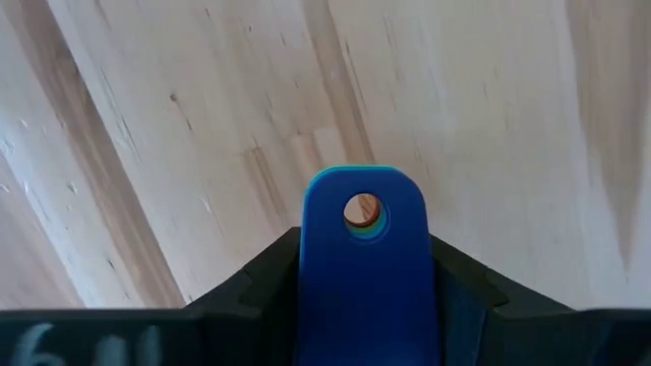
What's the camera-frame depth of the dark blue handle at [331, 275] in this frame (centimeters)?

8 centimeters

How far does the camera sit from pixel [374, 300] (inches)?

3 inches

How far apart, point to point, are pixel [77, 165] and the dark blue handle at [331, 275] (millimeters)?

121 millimeters

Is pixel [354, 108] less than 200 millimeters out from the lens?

yep

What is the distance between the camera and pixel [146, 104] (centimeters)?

13 centimeters

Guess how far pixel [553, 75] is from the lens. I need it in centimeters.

13 centimeters

